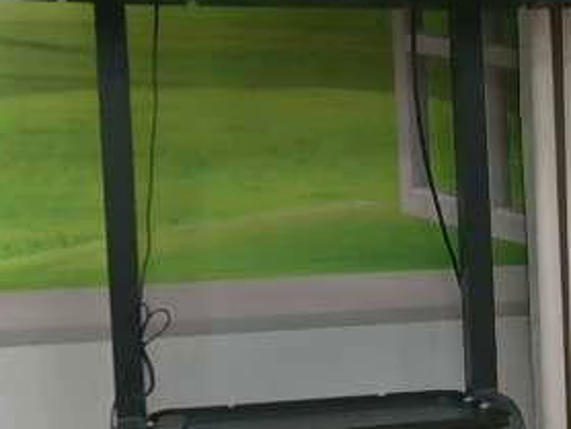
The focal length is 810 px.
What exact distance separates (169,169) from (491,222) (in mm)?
526

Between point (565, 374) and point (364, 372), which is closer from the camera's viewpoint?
point (565, 374)

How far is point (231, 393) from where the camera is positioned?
50.20 inches

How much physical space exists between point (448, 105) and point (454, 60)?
0.341ft

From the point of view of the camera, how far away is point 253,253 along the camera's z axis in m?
1.29

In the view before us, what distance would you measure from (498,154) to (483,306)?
275 millimetres

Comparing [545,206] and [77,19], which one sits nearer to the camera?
[545,206]

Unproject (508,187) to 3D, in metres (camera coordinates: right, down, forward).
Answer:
(0.369, -0.043, 1.318)

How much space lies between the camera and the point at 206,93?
1.30 m

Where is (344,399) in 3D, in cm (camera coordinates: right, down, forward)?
(9.0, 28.7, 122.0)

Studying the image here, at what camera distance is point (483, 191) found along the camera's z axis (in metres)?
1.20

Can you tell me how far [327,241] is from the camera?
4.260 feet

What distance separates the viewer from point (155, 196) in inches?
50.70

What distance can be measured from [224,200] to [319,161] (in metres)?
0.16

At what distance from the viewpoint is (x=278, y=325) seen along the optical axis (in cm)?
128.5

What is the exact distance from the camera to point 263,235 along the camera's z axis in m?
1.29

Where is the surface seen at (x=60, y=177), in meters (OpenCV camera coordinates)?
(-0.340, -0.052, 1.281)

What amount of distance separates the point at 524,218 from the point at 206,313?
21.40 inches

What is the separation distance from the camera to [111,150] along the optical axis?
1.15 meters

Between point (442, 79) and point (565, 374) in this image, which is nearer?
point (565, 374)

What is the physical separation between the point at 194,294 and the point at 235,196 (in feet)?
0.55
